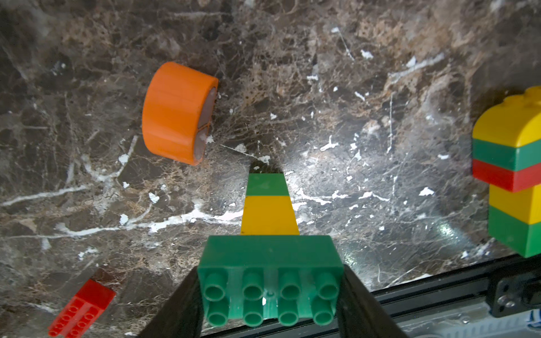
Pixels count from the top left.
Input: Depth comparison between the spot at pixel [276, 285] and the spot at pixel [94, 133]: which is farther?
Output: spot at pixel [94, 133]
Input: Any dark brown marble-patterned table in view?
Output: Yes.
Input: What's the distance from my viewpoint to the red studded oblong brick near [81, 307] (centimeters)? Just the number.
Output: 19.1
